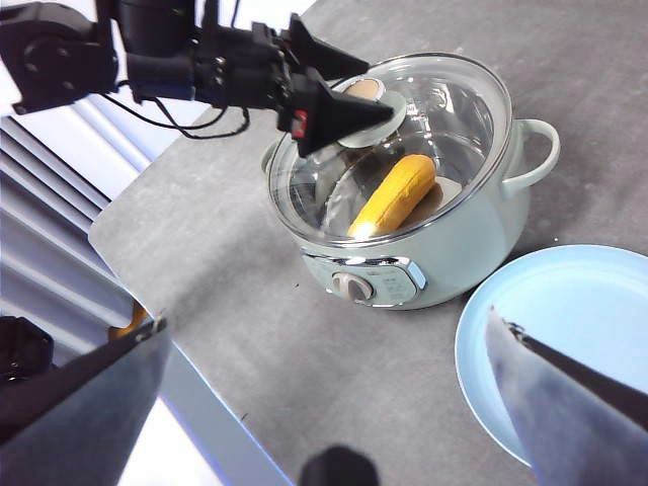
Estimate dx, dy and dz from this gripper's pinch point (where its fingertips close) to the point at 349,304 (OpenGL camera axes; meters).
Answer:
(0.020, -0.045, -0.380)

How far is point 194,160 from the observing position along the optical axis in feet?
2.703

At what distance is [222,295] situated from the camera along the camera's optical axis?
604 mm

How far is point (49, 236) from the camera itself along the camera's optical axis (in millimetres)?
1454

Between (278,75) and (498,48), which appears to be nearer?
(278,75)

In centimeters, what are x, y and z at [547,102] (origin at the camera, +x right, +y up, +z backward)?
(26.2, 16.9, -56.0)

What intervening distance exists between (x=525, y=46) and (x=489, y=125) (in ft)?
0.985

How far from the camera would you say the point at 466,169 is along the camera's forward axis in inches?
19.38

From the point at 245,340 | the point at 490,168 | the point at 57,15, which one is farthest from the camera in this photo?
the point at 245,340

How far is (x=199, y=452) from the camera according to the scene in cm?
50.4

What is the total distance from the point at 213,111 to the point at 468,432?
747 mm

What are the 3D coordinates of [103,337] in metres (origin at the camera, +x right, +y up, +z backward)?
(-0.813, -0.343, -1.634)

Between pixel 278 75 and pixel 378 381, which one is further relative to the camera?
pixel 378 381

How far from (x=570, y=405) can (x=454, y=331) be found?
1.185ft

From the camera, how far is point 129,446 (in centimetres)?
10.7

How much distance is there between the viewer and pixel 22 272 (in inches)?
55.83

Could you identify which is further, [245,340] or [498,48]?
[498,48]

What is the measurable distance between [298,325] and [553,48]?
0.494 metres

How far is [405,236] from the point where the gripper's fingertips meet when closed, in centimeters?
24.3

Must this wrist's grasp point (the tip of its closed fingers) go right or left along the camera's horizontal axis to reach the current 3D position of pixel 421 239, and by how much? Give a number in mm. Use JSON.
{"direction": "right", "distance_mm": 73}

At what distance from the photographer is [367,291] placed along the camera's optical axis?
0.411 meters

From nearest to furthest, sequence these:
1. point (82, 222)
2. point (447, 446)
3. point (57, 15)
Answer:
1. point (57, 15)
2. point (447, 446)
3. point (82, 222)

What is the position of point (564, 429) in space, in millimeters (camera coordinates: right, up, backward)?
(50, -40, -98)

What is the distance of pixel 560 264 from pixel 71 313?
62.04 inches

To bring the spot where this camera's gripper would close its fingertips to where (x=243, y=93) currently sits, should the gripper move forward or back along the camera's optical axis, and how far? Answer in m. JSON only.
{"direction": "forward", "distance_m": 0.215}

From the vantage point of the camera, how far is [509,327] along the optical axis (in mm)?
125

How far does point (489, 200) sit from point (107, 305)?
160.1cm
